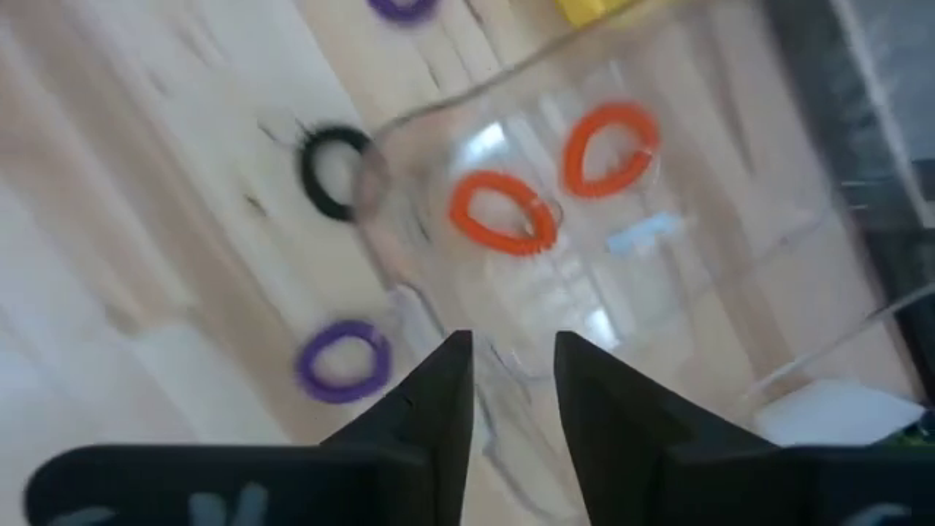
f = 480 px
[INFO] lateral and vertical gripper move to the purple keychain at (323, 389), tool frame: 0.094 m left / 0.105 m down
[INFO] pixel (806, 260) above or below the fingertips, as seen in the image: above
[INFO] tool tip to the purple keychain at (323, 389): 0.193 m
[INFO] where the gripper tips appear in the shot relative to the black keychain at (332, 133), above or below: below
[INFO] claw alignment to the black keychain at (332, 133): 0.084 m left / 0.033 m up
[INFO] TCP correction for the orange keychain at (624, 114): 0.074 m right / 0.042 m up
